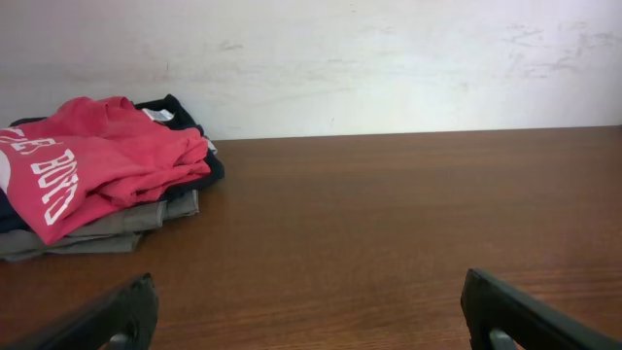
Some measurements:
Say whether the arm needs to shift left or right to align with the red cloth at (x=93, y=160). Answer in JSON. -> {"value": "left"}
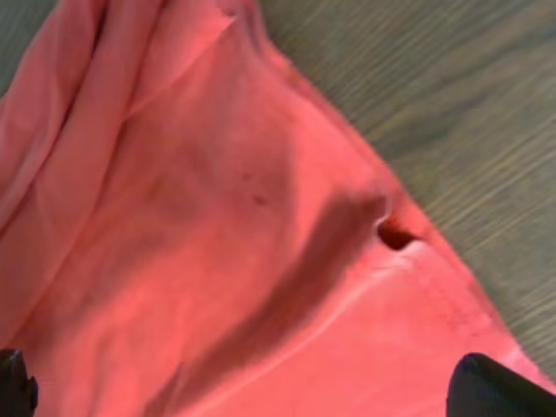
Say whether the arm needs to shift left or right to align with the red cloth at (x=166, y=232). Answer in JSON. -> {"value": "left"}
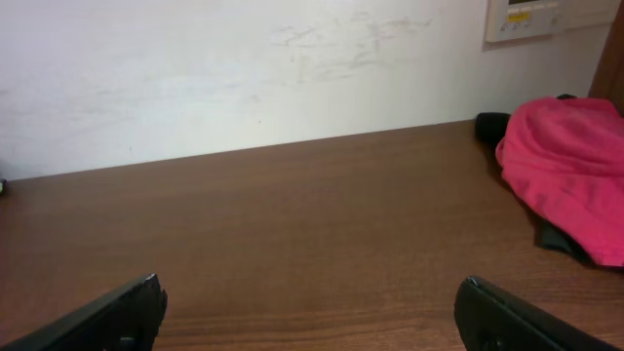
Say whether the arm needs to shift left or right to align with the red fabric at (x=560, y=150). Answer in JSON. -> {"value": "right"}
